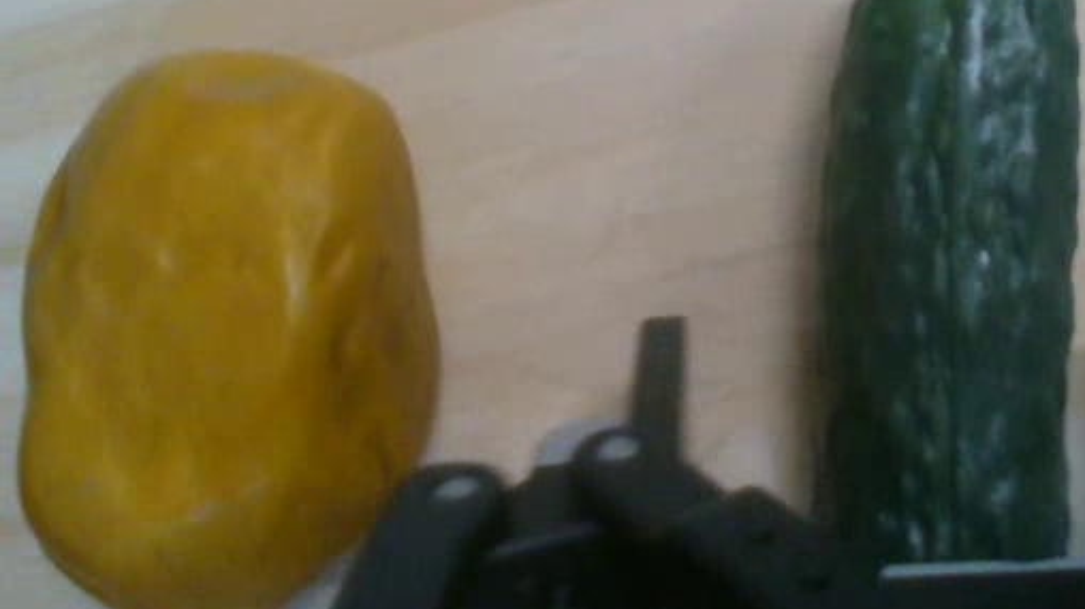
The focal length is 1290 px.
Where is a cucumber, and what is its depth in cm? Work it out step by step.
Position in the image: (951, 255)
Edge pixels: (821, 202), (1077, 208)
Apparent size = √((1077 − 821)² + (208 − 202)²) = 256 px
Real size ≈ 3.9 cm
Depth = focal length × real size / apparent size = 1290 × 3.9 / 256 = 19.7 cm
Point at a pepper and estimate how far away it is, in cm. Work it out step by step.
Position in the image: (214, 328)
Edge pixels: (27, 335), (439, 348)
Apparent size = √((439 − 27)² + (348 − 335)²) = 412 px
Real size ≈ 6.4 cm
Depth = focal length × real size / apparent size = 1290 × 6.4 / 412 = 20.0 cm
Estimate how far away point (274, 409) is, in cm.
19.1
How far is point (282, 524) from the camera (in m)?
0.19
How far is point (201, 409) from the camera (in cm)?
19.0
